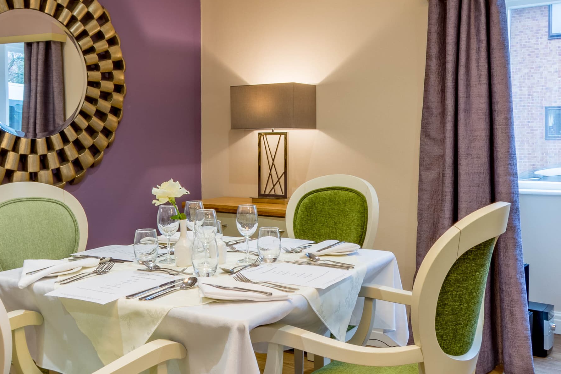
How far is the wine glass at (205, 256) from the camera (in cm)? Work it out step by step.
Edge pixels: (206, 230), (205, 277)
True span ≈ 14.7 cm
Span in the image = √((206 − 205)² + (277 − 230)²) = 47 px
Focal length ≈ 600 px
Distance = focal length × true span ÷ span in the image = 600 × 14.7 ÷ 47 = 187.7 cm
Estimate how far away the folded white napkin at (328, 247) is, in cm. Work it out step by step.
Edge pixels: (305, 249), (360, 247)
True span ≈ 20.8 cm
Span in the image = √((360 − 305)² + (249 − 247)²) = 55 px
Distance = focal length × true span ÷ span in the image = 600 × 20.8 ÷ 55 = 226.9 cm
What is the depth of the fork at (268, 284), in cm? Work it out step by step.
Edge pixels: (232, 274), (293, 292)
True span ≈ 18.7 cm
Span in the image = √((293 − 232)² + (292 − 274)²) = 64 px
Distance = focal length × true span ÷ span in the image = 600 × 18.7 ÷ 64 = 175.3 cm
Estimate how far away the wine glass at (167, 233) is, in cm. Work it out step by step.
Edge pixels: (170, 203), (167, 262)
True span ≈ 20.8 cm
Span in the image = √((170 − 167)² + (262 − 203)²) = 59 px
Distance = focal length × true span ÷ span in the image = 600 × 20.8 ÷ 59 = 211.5 cm
